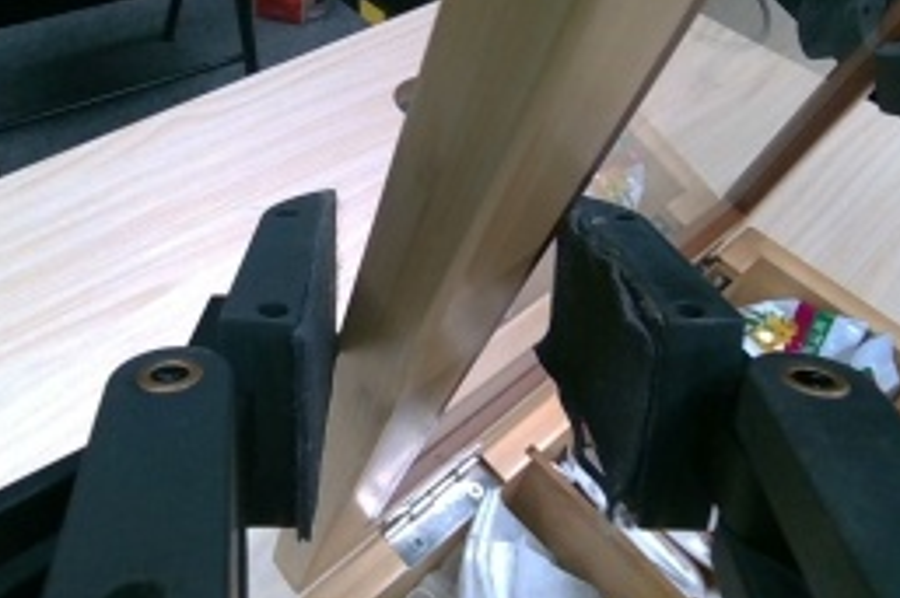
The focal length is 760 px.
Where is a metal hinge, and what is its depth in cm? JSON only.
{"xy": [439, 508], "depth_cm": 21.8}
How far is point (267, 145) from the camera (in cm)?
43.5
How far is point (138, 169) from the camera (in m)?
0.41
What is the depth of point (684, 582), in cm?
22.3
